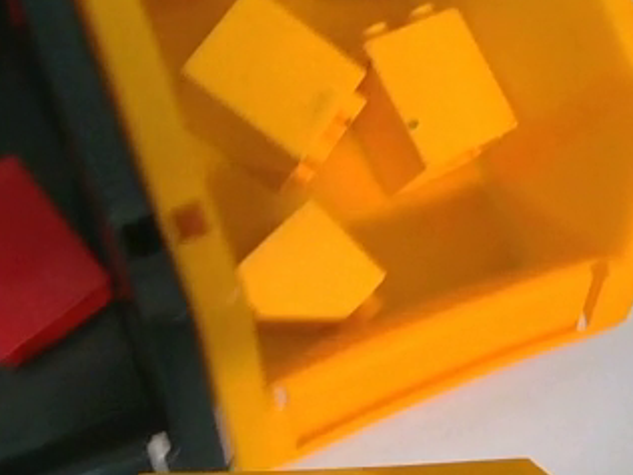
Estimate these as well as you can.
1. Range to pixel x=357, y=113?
23.2 centimetres.
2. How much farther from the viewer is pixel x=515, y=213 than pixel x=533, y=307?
3.7 centimetres.
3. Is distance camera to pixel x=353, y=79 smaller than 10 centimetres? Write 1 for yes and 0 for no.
0
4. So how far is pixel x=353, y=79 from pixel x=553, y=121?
5.4 centimetres.
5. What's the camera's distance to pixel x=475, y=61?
22.2 centimetres.
